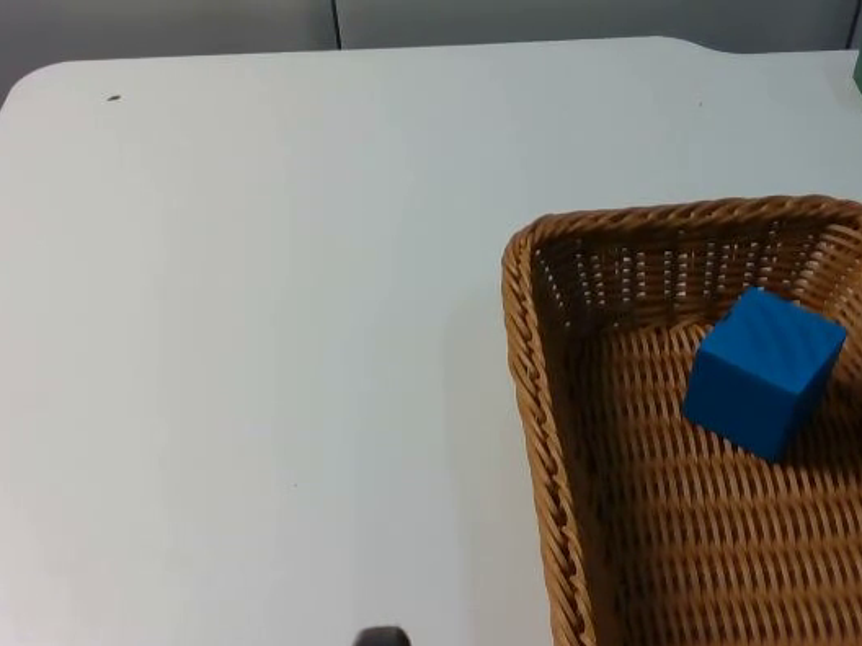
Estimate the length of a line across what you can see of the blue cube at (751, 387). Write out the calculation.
Real size ~ 6.9 cm
Edge pixels: (727, 437), (793, 304)
Size in pixels = sqrt((793 - 727)**2 + (437 - 304)**2) = 148 px
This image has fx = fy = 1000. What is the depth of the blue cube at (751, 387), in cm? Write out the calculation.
Distance from the camera = focal length * real size / size in pixels = 1000 * 6.9 / 148 = 46.6 cm
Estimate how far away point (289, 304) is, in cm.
58.1
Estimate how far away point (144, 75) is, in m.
0.75
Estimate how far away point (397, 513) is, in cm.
48.0
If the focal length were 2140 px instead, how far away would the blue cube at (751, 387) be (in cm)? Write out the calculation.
Distance from the camera = focal length * real size / size in pixels = 2140 * 6.9 / 148 = 99.8 cm
